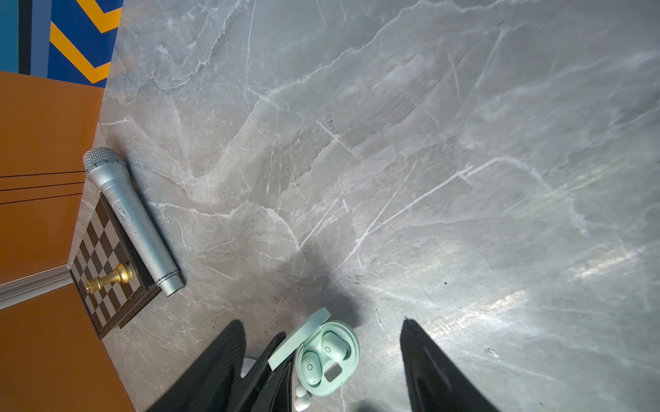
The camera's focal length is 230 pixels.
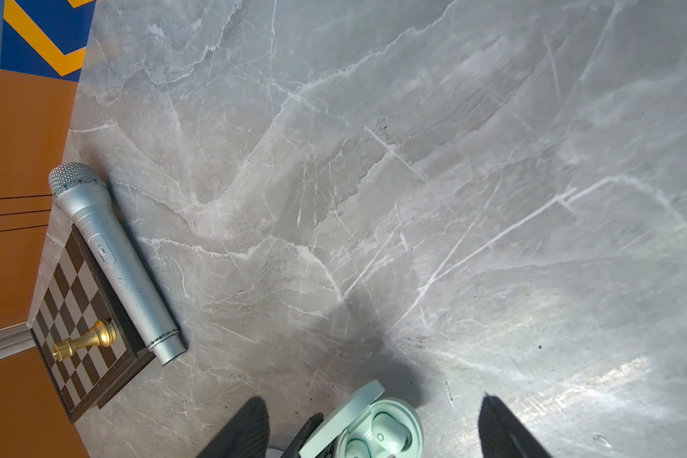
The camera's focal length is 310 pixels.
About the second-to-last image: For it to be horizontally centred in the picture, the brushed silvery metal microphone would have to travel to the right.
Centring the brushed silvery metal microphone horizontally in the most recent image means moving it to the right.
